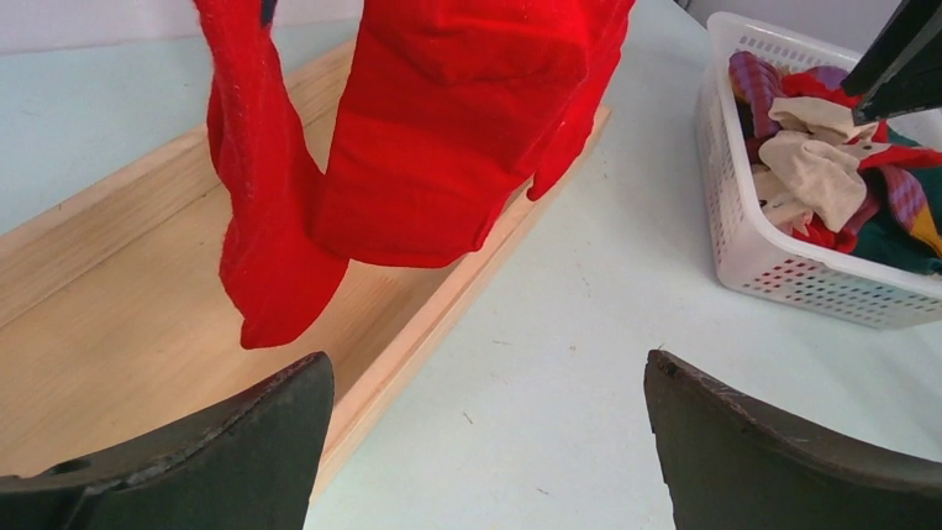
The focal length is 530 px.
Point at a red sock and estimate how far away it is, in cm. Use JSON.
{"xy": [471, 68], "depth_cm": 14.4}
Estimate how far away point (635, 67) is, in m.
0.67
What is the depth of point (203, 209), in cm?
40.4
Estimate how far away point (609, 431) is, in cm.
38.6
